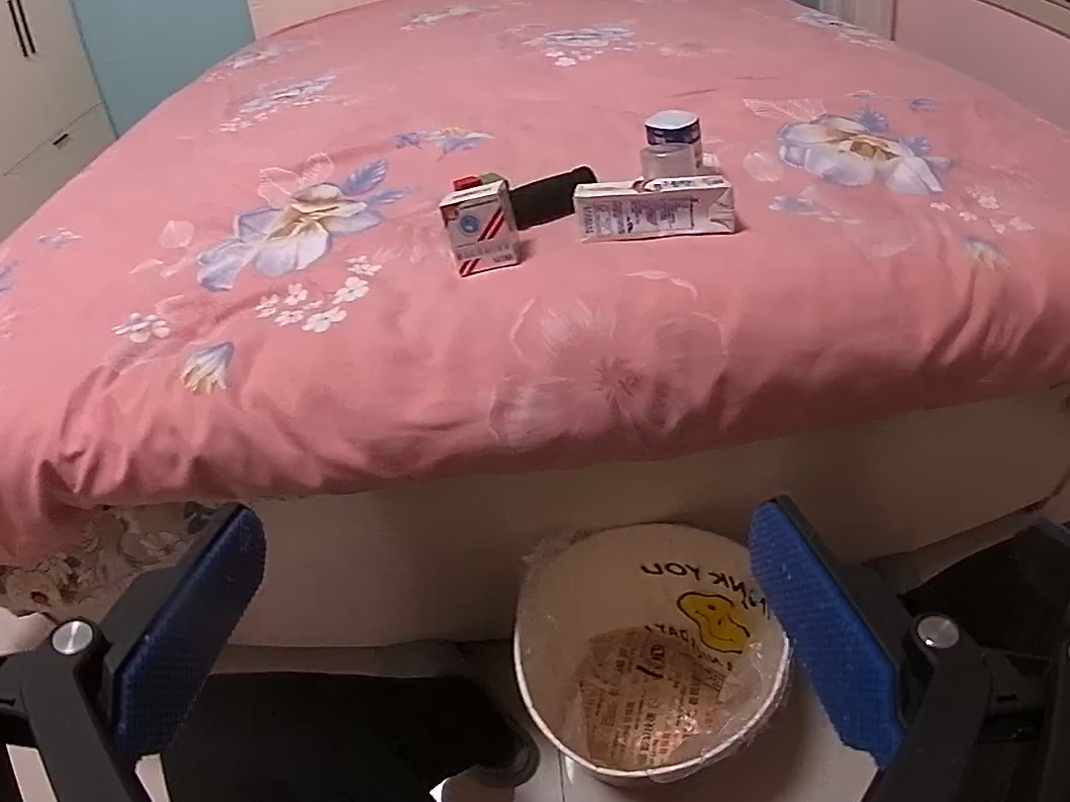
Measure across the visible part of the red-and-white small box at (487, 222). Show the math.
Physical size ≈ 5.1 cm
Endpoints: (445, 232), (514, 216)
Size in the image = √((514 − 445)² + (232 − 216)²) = 71 px
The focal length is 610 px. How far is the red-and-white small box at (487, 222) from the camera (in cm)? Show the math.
Distance = focal length × physical size ÷ size in the image = 610 × 5.1 ÷ 71 = 43.8 cm
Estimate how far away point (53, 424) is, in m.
0.379
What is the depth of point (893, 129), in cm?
59.3
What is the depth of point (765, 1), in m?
1.328
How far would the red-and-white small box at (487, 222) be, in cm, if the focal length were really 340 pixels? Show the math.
Distance = focal length × physical size ÷ size in the image = 340 × 5.1 ÷ 71 = 24.4 cm
